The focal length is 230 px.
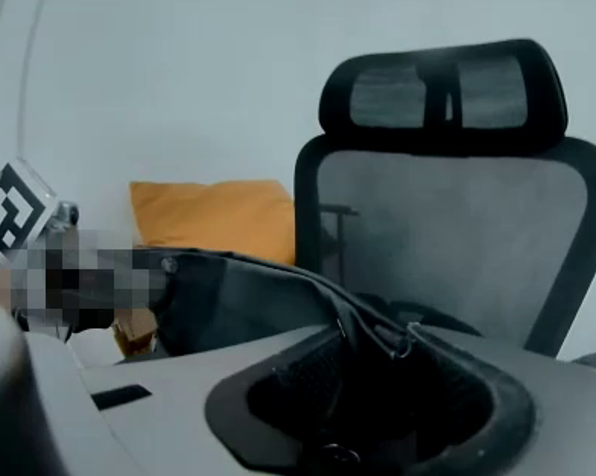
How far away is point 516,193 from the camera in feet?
0.70

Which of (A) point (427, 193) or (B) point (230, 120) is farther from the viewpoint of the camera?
(B) point (230, 120)

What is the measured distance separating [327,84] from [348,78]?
37 mm

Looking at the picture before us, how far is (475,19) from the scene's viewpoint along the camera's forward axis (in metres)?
0.41

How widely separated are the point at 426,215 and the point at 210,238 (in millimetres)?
496

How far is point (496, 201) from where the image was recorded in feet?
0.77

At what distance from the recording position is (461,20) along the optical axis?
0.44 meters

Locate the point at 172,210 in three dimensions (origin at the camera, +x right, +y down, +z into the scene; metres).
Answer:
(-0.335, -0.065, 0.615)

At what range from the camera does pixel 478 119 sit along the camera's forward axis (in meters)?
0.23

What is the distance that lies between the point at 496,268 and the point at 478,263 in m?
0.03

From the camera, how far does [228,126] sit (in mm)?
793

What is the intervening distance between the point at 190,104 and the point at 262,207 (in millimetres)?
407

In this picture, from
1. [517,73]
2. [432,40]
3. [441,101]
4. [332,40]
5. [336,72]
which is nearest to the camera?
[517,73]

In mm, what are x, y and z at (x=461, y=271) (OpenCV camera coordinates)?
(227, 55, 272)

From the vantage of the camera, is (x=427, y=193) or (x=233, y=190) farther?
(x=233, y=190)

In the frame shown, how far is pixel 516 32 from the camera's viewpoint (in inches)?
13.19

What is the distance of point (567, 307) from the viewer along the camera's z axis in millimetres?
162
